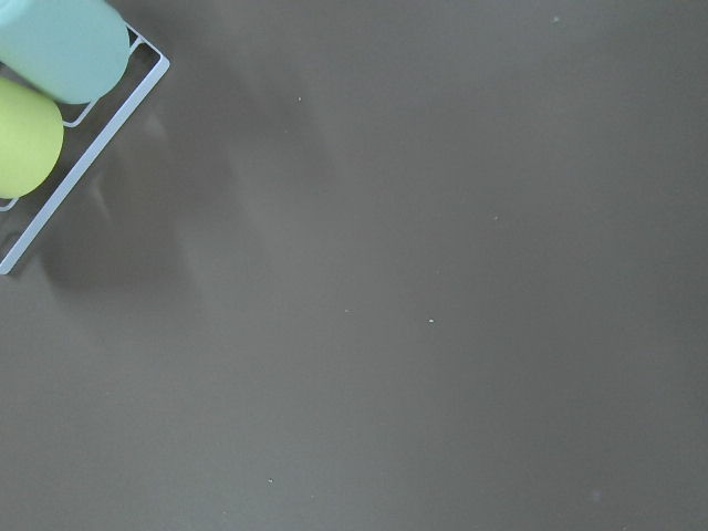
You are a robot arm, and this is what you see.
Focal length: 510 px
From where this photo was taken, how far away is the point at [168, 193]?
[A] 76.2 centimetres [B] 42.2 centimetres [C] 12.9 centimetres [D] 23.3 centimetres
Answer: [B]
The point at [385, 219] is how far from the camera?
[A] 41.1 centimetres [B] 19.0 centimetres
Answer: [A]
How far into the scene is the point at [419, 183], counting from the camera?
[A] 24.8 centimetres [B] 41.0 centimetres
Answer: [B]
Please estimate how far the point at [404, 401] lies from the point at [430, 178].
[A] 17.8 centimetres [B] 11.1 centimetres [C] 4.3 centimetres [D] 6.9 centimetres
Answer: [A]
